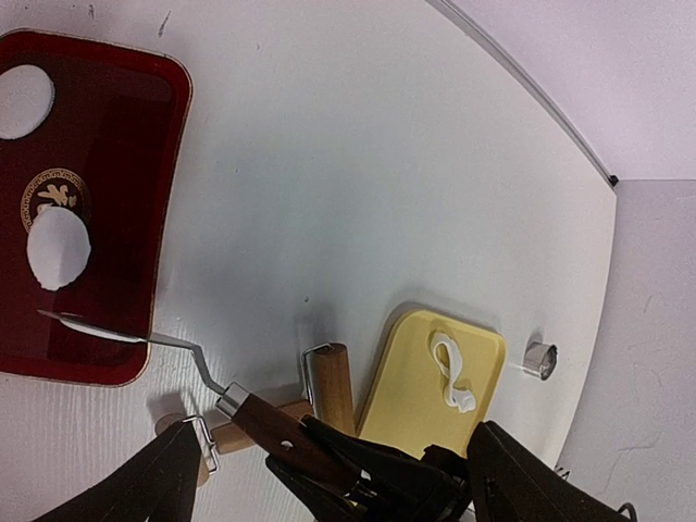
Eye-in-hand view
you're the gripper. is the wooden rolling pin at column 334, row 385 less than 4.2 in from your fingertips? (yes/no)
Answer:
no
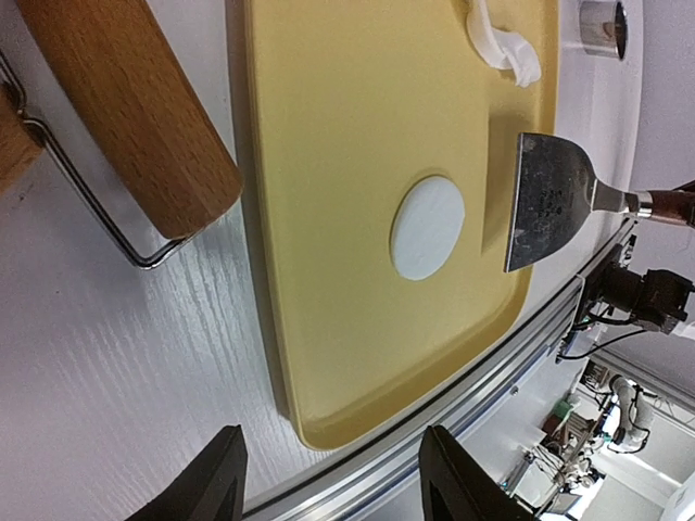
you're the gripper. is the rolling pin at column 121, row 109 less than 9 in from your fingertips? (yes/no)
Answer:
yes
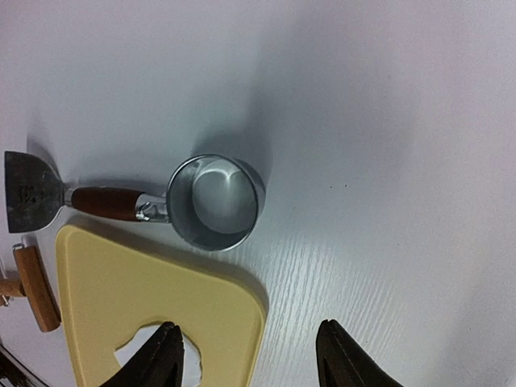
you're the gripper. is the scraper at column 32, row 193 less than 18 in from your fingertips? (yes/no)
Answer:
yes
